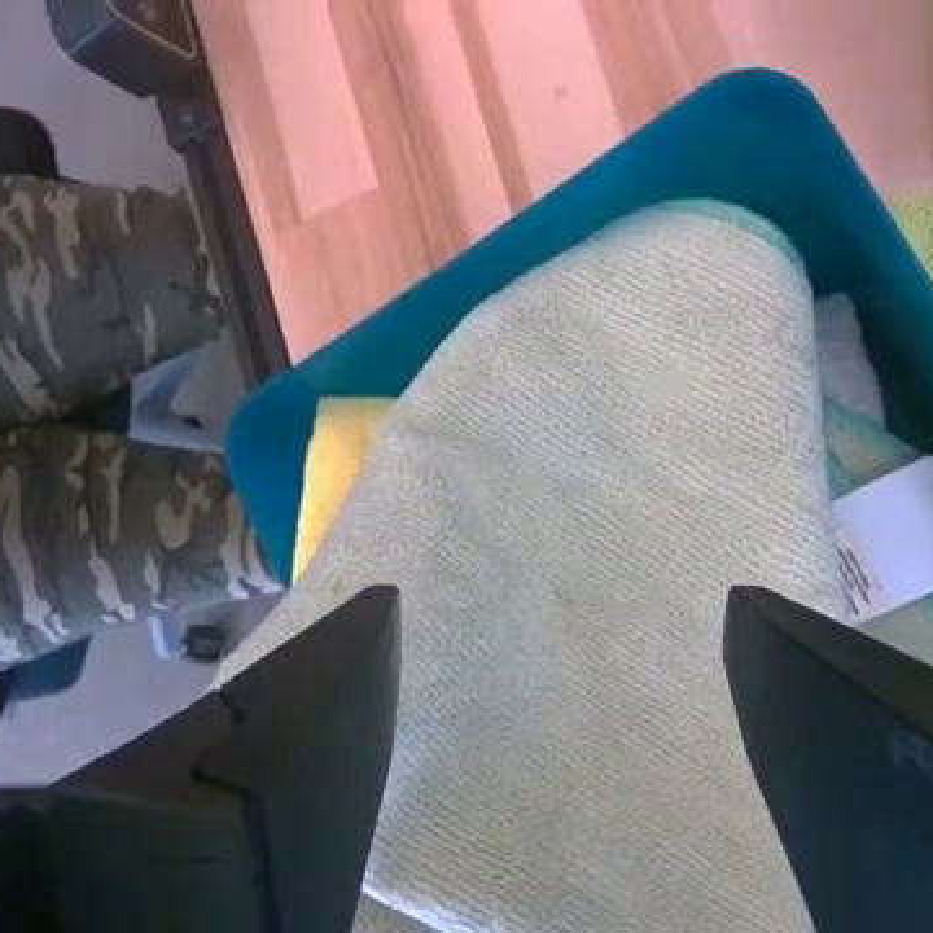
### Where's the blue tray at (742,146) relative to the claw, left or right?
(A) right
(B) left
(A)

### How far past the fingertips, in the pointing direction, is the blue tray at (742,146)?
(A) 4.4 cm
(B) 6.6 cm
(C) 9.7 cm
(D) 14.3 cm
(D)

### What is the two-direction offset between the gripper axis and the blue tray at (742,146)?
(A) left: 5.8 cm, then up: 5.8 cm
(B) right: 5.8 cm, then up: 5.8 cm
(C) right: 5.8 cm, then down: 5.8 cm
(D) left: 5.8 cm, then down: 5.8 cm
(B)

